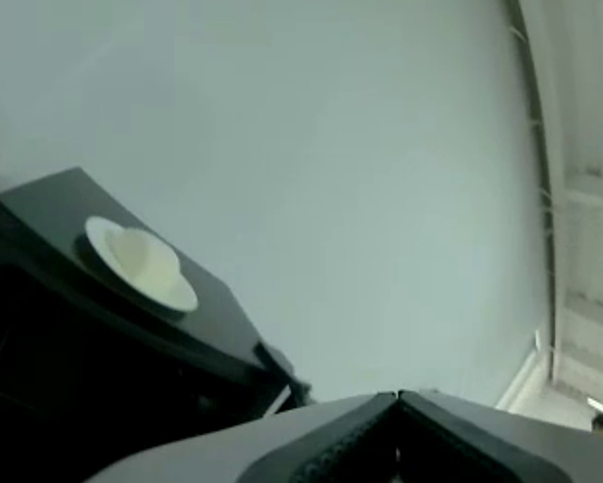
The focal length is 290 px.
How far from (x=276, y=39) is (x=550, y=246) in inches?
110.11

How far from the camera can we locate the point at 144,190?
0.670 metres

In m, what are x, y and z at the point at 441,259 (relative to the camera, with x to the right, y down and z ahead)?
(0.667, 0.089, 1.277)

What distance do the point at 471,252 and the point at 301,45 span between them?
130.0 centimetres

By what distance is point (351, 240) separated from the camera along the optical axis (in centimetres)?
101.0

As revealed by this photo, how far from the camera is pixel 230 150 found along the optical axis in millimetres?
749

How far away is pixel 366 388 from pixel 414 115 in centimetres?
121.1

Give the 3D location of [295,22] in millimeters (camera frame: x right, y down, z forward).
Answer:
(-49, -599, 706)

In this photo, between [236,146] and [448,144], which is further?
[448,144]

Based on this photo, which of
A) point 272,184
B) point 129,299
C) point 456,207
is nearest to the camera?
point 129,299

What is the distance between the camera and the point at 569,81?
112.1cm

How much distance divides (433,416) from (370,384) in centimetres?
134.6

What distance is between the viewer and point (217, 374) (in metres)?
0.313

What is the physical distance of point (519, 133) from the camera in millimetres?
1379

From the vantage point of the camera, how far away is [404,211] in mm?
1097

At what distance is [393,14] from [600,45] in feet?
4.152

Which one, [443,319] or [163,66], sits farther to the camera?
[443,319]

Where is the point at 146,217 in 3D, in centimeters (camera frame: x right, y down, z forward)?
(-37.1, -5.6, 69.3)

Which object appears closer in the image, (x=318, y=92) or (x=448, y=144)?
(x=318, y=92)

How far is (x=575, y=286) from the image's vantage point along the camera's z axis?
92.91 inches

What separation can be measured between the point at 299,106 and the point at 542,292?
2904 millimetres

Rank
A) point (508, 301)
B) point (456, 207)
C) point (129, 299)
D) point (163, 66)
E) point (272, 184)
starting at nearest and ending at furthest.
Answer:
point (129, 299) < point (163, 66) < point (272, 184) < point (456, 207) < point (508, 301)

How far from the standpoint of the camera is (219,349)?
31.0 cm
